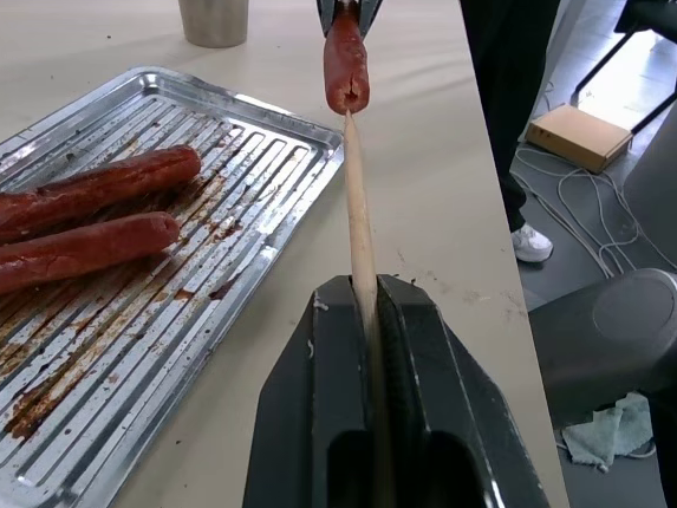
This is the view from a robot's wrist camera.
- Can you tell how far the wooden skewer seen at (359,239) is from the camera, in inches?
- 4.4 inches
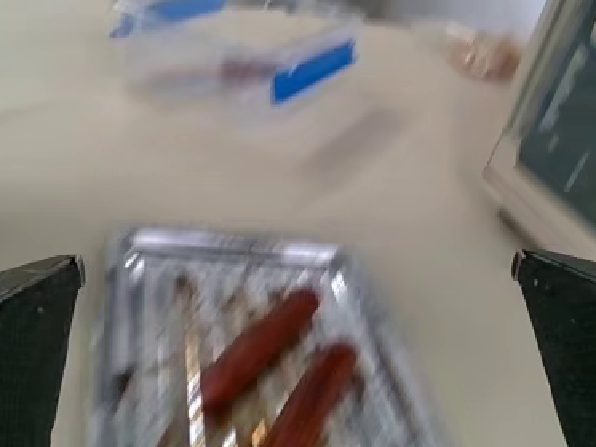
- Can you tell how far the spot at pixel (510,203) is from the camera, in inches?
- 16.6 inches
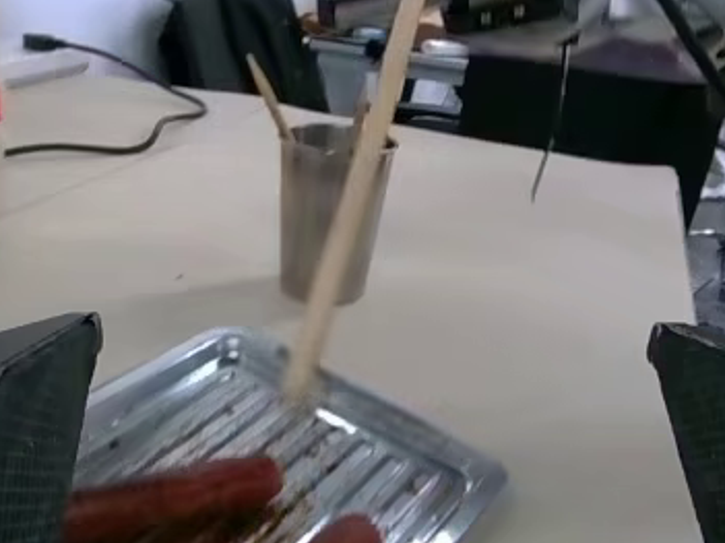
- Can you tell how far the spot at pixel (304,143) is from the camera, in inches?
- 17.6 inches
